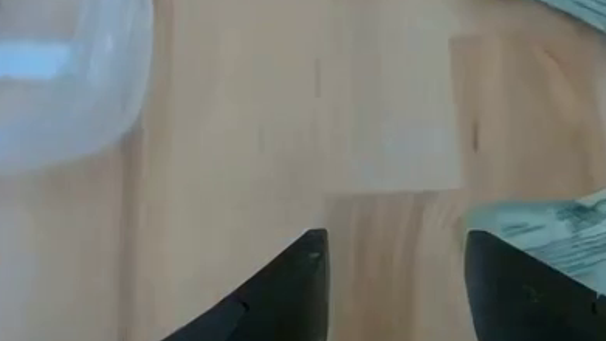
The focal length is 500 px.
Could you estimate how far the point at column 177, row 265 is from the camera in centimeters? A rough figure will do. Reply in plain English.
From the lens, the point at column 177, row 265 is about 15 centimeters away.
Could you estimate how far the point at column 160, row 149 is from the camera in centimeters? A rough figure will do. Reply in plain English.
From the lens, the point at column 160, row 149 is about 16 centimeters away.
Could you estimate how far the packet seen at column 595, row 230 is from the camera in centimeters? A rough figure will do. Reply in plain English.
From the lens, the packet seen at column 595, row 230 is about 13 centimeters away.
Could you estimate how far the point at column 354, row 261 is from the camera in centimeters? A rough figure will do. Reply in plain English.
From the lens, the point at column 354, row 261 is about 14 centimeters away.
